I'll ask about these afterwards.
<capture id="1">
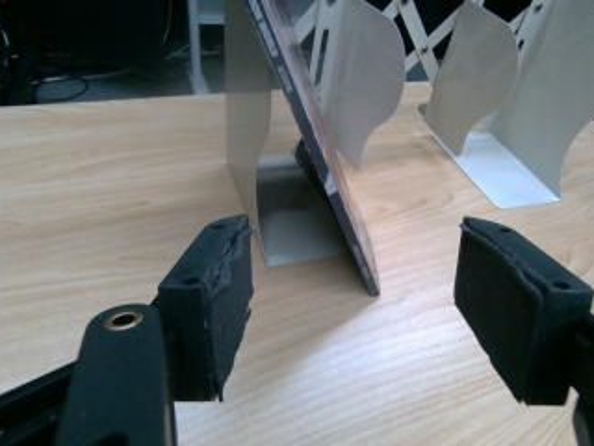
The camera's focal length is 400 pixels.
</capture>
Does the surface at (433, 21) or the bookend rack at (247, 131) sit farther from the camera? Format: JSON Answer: {"value": "surface at (433, 21)"}
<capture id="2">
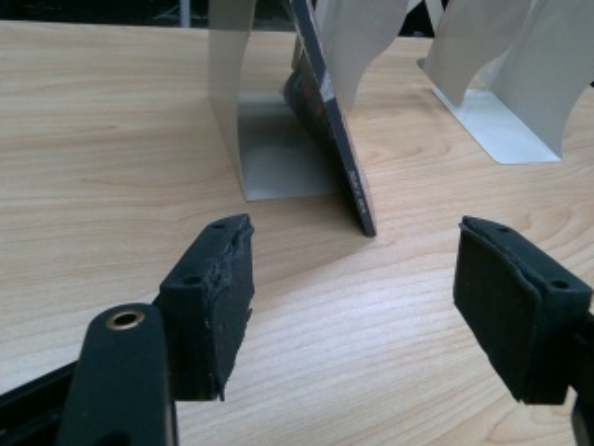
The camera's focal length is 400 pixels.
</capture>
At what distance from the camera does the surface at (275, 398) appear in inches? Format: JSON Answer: {"value_in": 7.6}
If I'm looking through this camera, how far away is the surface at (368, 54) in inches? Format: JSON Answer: {"value_in": 12.2}
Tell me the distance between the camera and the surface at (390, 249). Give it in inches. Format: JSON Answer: {"value_in": 10.7}
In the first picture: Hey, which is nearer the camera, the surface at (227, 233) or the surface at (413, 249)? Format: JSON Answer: {"value": "surface at (227, 233)"}
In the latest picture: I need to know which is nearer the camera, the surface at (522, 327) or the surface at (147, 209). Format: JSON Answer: {"value": "surface at (522, 327)"}
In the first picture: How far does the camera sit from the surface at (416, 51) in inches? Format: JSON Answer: {"value_in": 15.8}
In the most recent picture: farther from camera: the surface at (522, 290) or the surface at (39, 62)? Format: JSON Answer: {"value": "surface at (39, 62)"}
